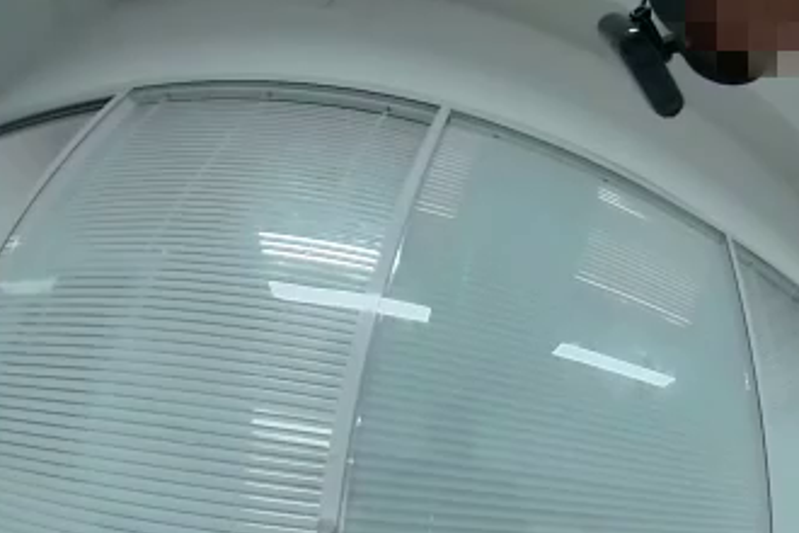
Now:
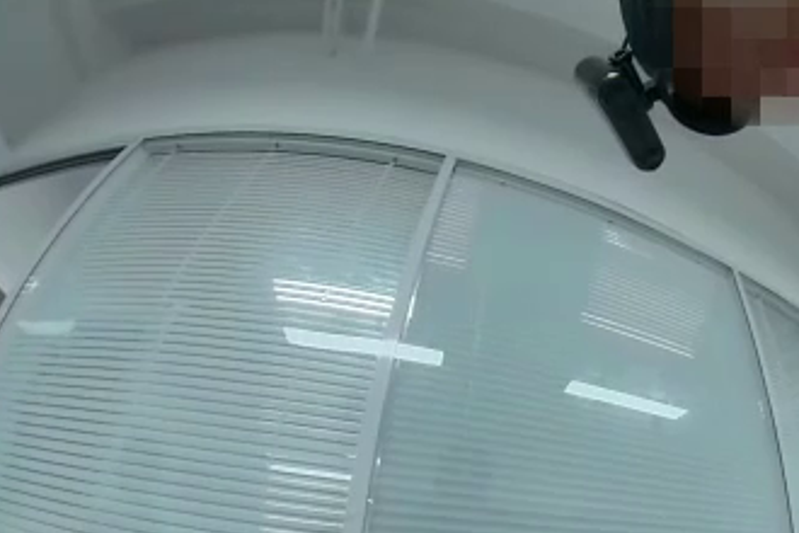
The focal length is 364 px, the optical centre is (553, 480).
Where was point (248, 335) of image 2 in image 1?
[231, 289]
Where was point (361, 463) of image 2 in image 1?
[342, 419]
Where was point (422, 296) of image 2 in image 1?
[408, 250]
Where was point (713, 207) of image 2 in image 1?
[711, 175]
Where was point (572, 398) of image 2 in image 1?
[560, 361]
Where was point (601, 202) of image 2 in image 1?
[597, 163]
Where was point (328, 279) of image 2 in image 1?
[313, 232]
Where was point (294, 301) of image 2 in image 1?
[280, 255]
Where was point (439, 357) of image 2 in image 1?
[425, 313]
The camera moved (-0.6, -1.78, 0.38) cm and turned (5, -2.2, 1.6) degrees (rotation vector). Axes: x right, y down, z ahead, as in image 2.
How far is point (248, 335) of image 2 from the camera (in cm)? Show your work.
Same point in image 1: (231, 289)
Lens distortion: too large to triangulate
Depth by eye ≈ 58.4 cm
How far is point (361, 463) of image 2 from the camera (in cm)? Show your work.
Same point in image 1: (342, 419)
Lens distortion: too large to triangulate
Depth by eye ≈ 60.5 cm
